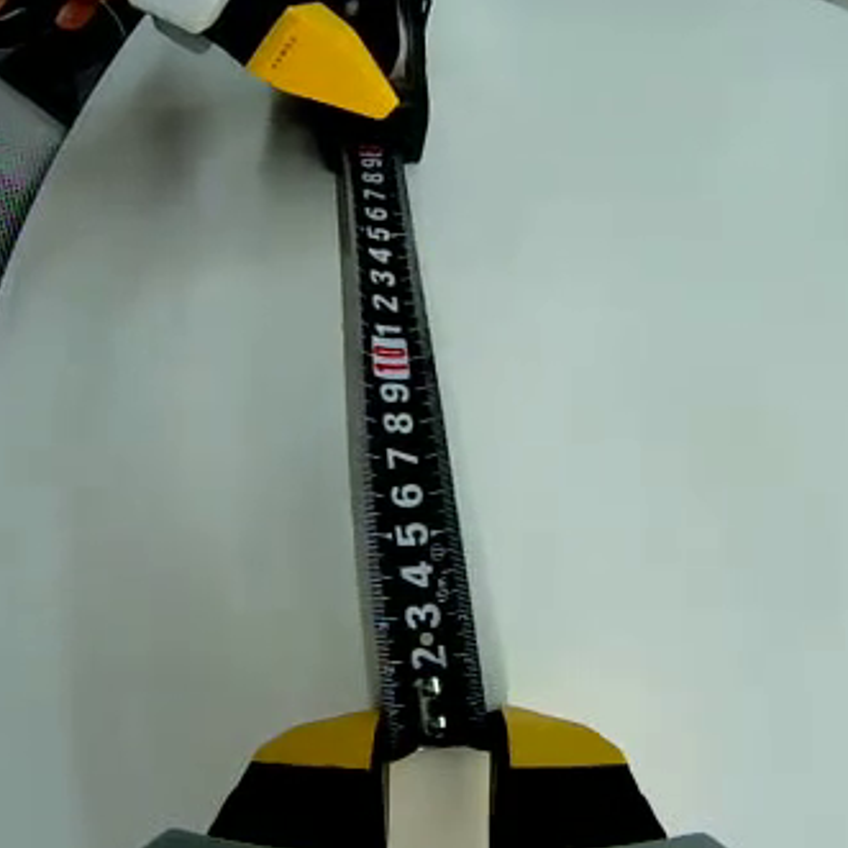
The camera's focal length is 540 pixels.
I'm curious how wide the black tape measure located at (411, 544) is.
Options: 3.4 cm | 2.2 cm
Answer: 2.2 cm
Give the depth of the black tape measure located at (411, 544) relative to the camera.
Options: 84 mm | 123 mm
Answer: 123 mm
